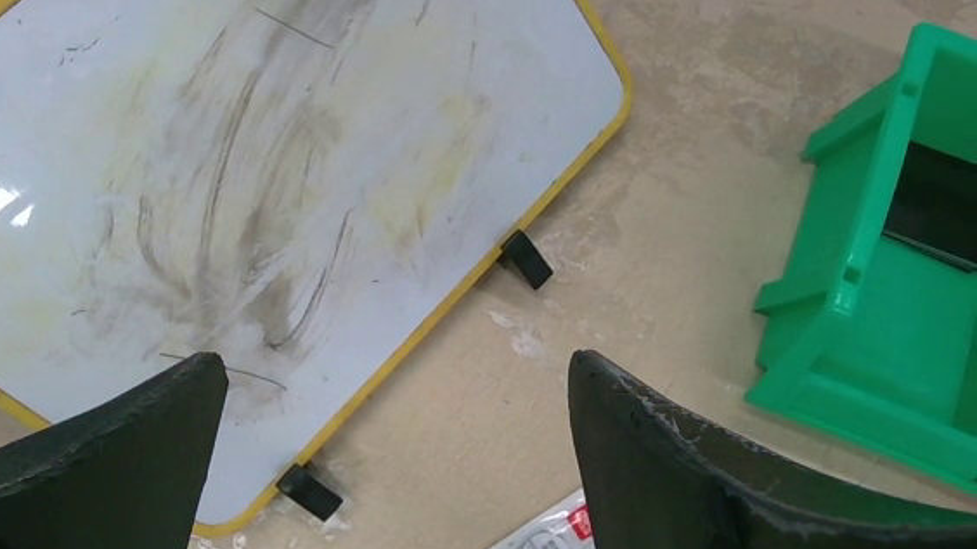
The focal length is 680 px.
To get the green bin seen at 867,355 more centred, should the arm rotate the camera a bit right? Yes
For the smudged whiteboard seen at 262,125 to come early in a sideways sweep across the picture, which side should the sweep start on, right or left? Left
